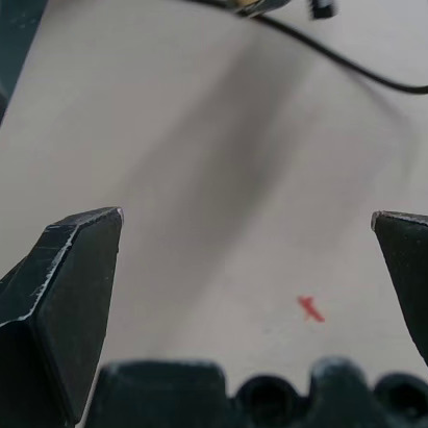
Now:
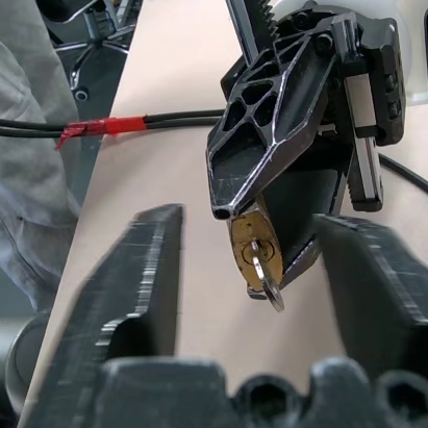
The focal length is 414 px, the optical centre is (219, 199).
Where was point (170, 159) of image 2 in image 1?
[114, 11]
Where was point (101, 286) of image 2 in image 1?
on the gripper
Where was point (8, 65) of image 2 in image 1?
out of view
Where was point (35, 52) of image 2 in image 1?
out of view
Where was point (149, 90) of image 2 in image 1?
out of view
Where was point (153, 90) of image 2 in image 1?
out of view
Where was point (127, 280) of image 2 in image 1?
on the gripper
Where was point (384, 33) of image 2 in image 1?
out of view
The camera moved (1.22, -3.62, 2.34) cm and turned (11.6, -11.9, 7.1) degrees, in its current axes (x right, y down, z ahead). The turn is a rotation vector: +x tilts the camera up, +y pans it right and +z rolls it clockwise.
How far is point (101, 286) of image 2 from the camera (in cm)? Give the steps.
In image 1: it moves with the camera, so can't triangulate
Depth by eye ≈ 6.5 cm
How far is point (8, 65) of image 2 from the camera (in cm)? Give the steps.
In image 1: out of view, so can't triangulate
Depth by eye ≈ 50.5 cm
